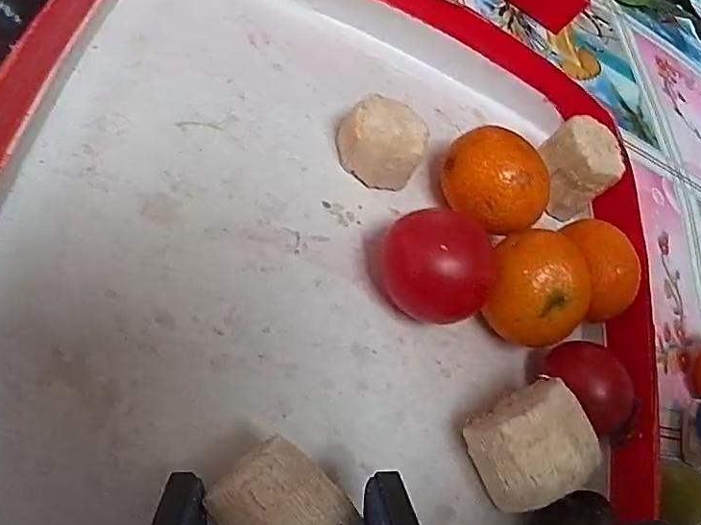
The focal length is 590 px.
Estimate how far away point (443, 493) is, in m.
0.154
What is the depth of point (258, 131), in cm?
16.9
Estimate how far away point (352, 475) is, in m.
0.146
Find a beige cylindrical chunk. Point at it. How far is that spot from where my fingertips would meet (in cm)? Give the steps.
Where the fingertips would meet: pixel (281, 489), depth ≈ 13.1 cm
Beige cylindrical chunk: pixel (384, 141), depth ≈ 16.2 cm
Ahead = object depth − fingertip depth = 16.2 − 13.1 = 3.1 cm
Right of the fingertips ≈ 3.0 cm
Down from the fingertips ≈ -9.1 cm
Distance = √(ahead² + right² + down²) = √(3.1² + 3.0² + (-9.1)²) = 10.1 cm
